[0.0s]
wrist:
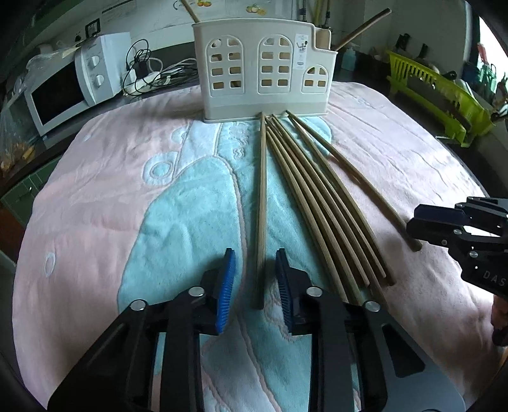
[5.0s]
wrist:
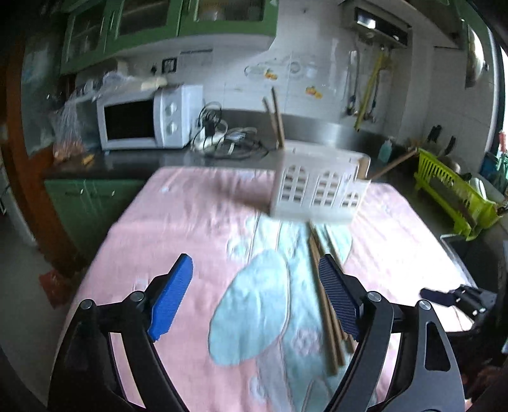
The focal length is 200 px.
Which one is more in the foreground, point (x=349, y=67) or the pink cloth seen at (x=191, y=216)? pink cloth seen at (x=191, y=216)
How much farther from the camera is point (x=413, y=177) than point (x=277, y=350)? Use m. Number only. 0.607
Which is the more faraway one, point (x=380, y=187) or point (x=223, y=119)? point (x=223, y=119)
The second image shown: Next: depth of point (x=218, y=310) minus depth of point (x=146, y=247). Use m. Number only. -0.066
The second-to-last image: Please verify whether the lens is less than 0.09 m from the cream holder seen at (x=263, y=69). no
